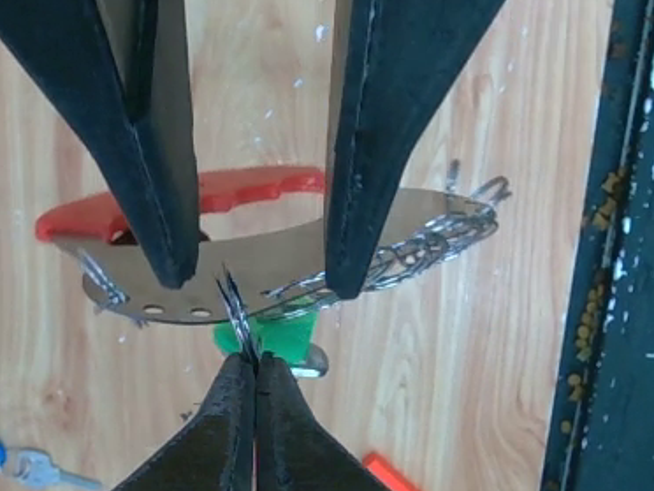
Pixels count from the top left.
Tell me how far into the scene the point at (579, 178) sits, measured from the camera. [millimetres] 390 millimetres
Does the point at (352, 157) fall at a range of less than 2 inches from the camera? no
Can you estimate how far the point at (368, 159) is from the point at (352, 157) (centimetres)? 0.2 centimetres
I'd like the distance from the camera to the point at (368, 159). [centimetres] 10.2 centimetres
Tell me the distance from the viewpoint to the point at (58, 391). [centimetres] 42.4 centimetres
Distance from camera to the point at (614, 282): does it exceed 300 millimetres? yes
